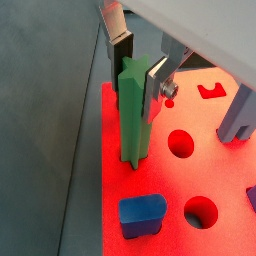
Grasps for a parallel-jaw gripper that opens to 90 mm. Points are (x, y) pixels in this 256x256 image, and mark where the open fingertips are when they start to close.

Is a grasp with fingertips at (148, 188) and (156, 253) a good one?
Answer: Yes

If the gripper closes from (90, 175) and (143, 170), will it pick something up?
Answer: No

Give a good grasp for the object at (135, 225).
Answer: [[137, 192], [144, 251]]

